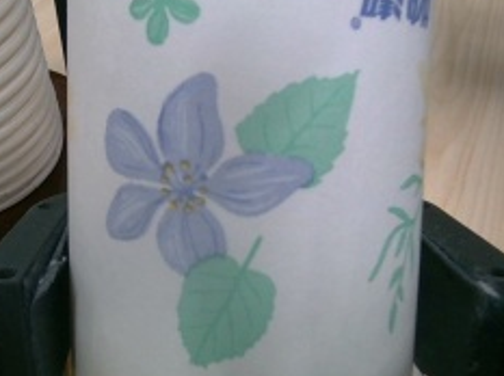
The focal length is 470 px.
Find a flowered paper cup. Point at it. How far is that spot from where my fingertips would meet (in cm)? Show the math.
Where the fingertips would meet: at (224, 224), depth ≈ 11.4 cm
Flowered paper cup: at (249, 37), depth ≈ 4.7 cm
Ahead = object depth - fingertip depth = 4.7 - 11.4 = -6.7 cm
Right of the fingertips ≈ -0.3 cm
Down from the fingertips ≈ -2.3 cm
Total distance = sqrt(ahead^2 + right^2 + down^2) = sqrt((-6.7)^2 + (-0.3)^2 + (-2.3)^2) = 7.1 cm
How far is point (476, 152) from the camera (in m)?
0.196
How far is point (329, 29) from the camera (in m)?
0.047
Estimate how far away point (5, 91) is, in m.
0.131
